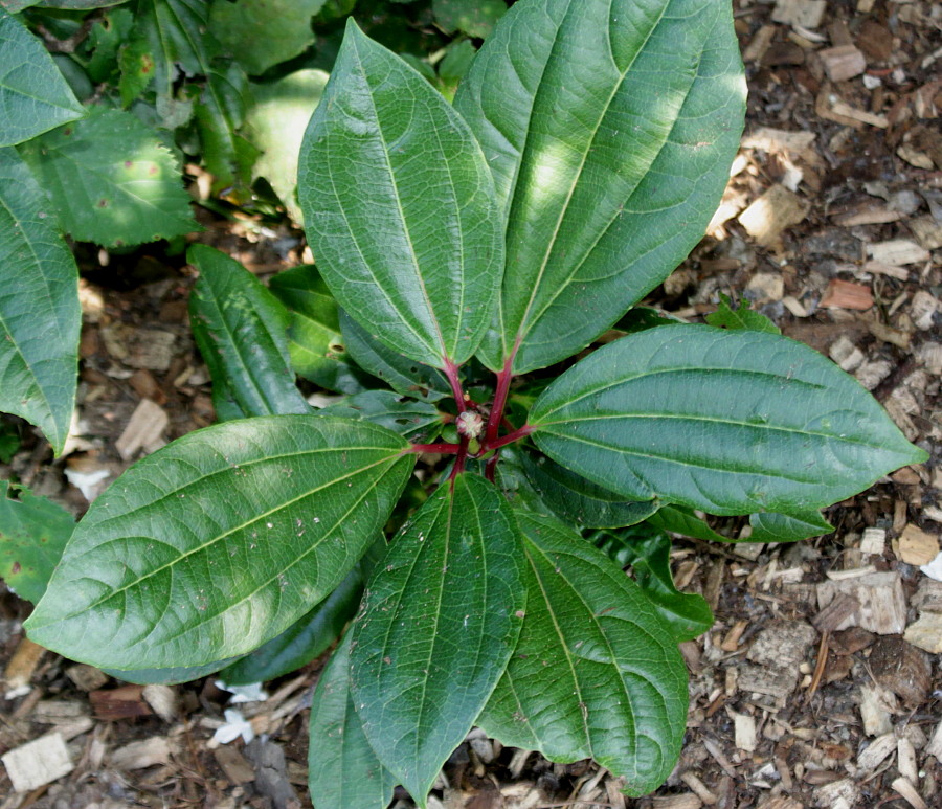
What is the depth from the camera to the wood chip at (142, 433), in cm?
58.9
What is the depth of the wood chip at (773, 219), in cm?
60.2
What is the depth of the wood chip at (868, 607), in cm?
54.5
